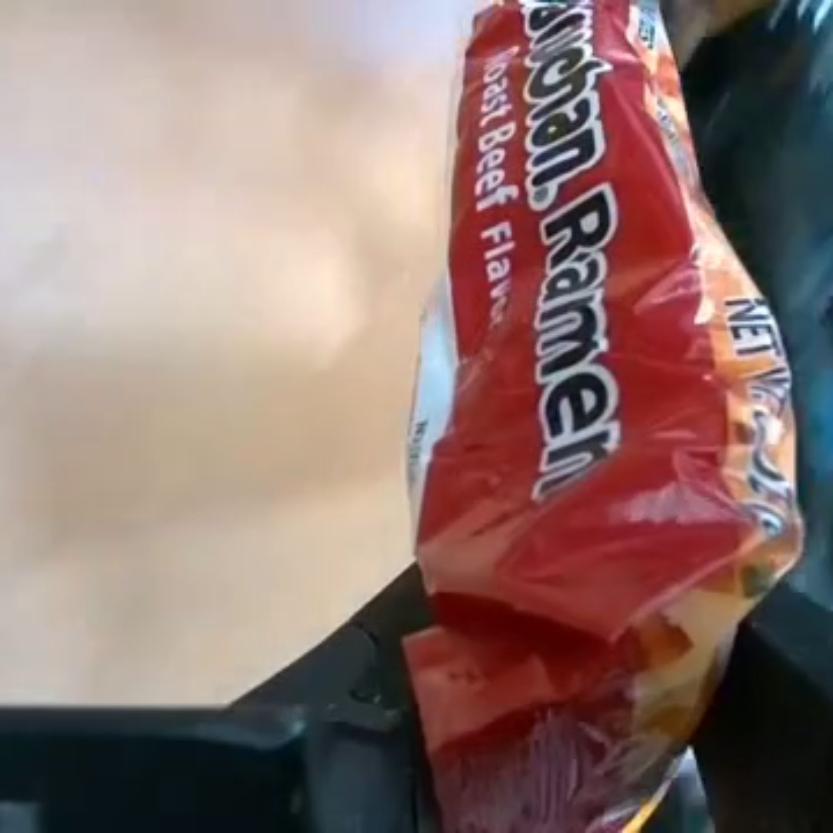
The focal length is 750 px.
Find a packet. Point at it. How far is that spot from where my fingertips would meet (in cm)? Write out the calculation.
Where the fingertips would meet: at (569, 555), depth ≈ 11.0 cm
Packet: at (602, 429), depth ≈ 7.5 cm
Ahead = object depth - fingertip depth = 7.5 - 11.0 = -3.5 cm
Right of the fingertips ≈ 0.0 cm
Down from the fingertips ≈ -1.9 cm
Total distance = √(ahead² + right² + down²) = √((-3.5)² + 0.0² + (-1.9)²) = 4.0 cm
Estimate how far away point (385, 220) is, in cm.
29.8
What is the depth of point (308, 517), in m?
0.237
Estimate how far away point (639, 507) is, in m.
0.070
